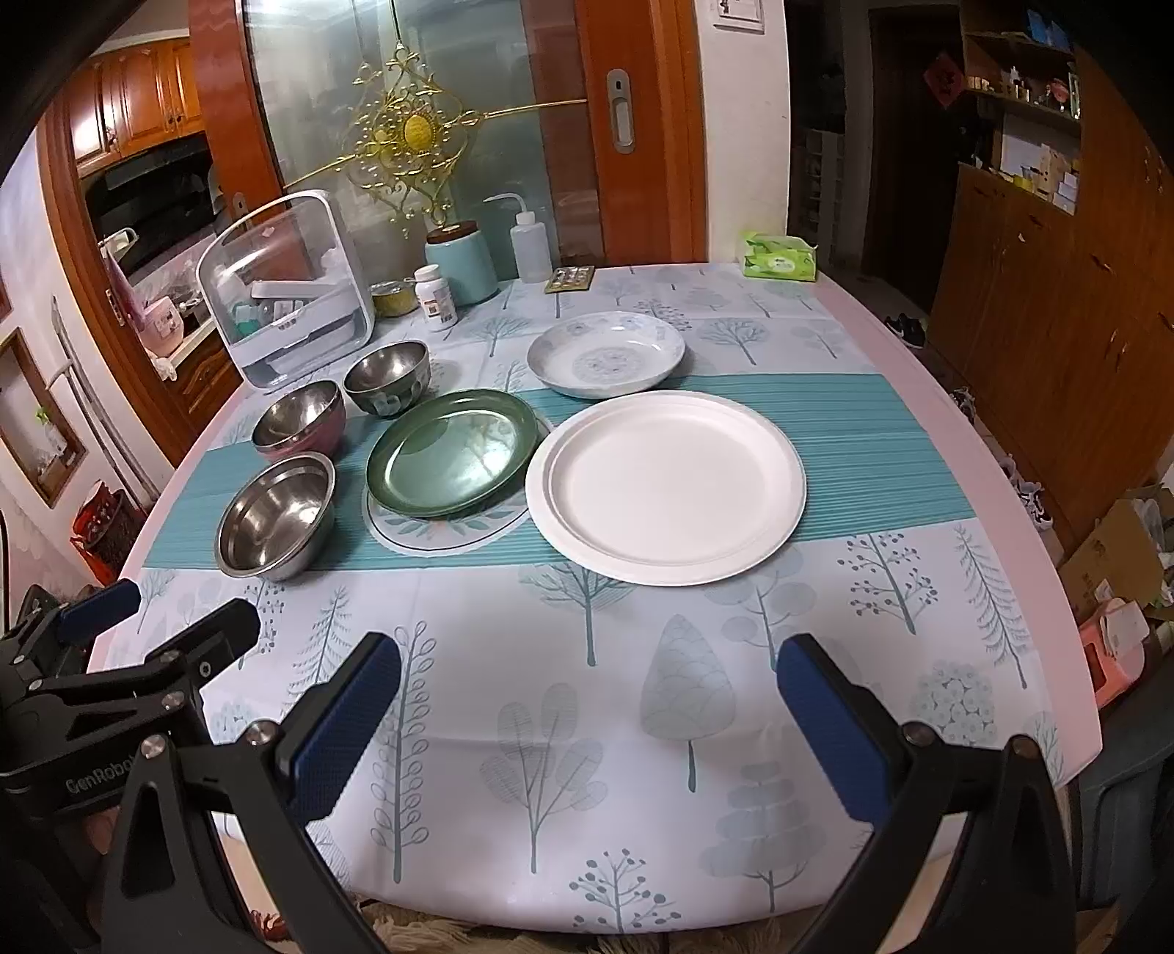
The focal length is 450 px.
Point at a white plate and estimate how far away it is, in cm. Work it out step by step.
Position in the image: (662, 488)
Edges: (526, 488), (806, 488)
Size in pixels = 806 - 526 = 280 px
Physical size ≈ 22.4 cm
Depth = focal length * physical size / size in pixels = 450 * 22.4 / 280 = 36.0 cm
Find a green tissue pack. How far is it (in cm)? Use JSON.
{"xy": [768, 256], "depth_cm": 64.2}
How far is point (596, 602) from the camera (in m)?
0.311
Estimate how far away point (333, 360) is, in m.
0.632
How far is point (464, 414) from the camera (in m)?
0.456
